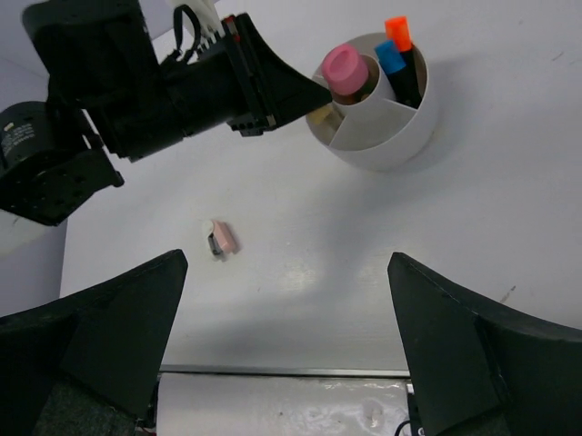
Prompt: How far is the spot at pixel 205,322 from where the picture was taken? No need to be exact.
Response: around 57cm

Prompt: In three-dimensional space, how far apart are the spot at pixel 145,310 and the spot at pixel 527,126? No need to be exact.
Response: around 44cm

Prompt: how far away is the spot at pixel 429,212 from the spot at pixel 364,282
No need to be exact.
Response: around 12cm

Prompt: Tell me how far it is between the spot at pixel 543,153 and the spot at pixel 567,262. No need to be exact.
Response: around 12cm

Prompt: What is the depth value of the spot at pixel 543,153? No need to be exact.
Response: around 38cm

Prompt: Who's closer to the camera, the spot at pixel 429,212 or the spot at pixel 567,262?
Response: the spot at pixel 567,262

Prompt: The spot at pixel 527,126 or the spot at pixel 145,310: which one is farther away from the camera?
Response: the spot at pixel 527,126

